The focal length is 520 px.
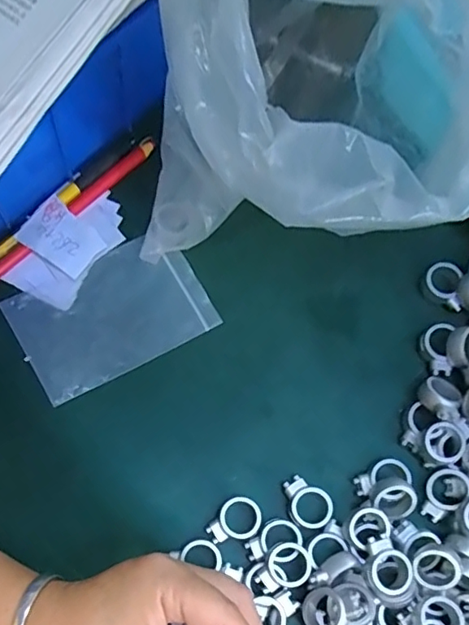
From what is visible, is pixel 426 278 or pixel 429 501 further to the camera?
pixel 426 278

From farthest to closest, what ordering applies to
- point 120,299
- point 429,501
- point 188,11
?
point 120,299
point 429,501
point 188,11

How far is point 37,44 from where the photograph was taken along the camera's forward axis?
0.905 feet

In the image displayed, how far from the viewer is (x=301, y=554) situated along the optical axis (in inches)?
11.46

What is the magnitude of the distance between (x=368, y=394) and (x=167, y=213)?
18.0 cm

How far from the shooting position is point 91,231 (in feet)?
1.211

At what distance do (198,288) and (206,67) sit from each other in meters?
0.134

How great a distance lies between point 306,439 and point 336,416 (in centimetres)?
2.6

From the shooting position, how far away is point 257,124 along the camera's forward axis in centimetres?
24.6

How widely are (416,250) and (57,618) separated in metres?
0.322

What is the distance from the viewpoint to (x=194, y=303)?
361mm

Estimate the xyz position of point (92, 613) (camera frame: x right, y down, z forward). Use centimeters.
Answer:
(-6.3, 13.3, 20.0)

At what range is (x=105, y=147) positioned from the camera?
0.398 metres

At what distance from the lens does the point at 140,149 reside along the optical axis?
1.300 feet

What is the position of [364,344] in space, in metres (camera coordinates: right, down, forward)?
(0.086, 0.028, 0.370)

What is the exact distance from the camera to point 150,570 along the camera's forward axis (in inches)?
8.46

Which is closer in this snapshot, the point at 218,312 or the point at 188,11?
the point at 188,11

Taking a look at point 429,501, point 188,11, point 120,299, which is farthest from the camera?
point 120,299

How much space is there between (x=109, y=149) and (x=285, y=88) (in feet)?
0.411

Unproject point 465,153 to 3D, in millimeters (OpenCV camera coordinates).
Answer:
(112, -70, 305)

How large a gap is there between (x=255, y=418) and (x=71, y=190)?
7.72 inches

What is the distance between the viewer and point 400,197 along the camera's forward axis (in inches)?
12.24
